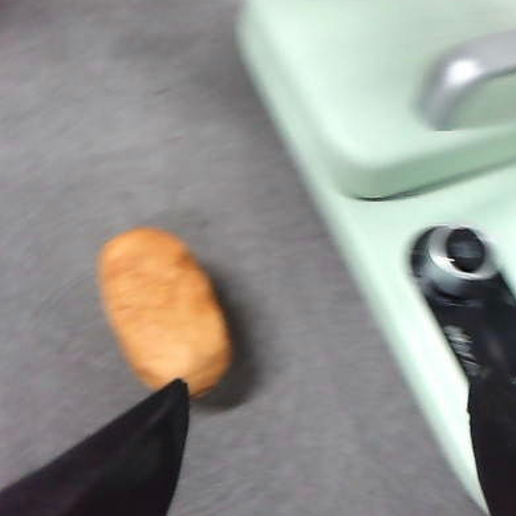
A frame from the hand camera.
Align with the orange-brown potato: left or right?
Left

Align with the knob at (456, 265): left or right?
Right

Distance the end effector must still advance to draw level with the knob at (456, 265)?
About 16.8cm

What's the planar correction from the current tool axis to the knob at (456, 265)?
Right by 6.3cm and down by 4.0cm

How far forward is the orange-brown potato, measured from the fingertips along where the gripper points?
About 15.8cm

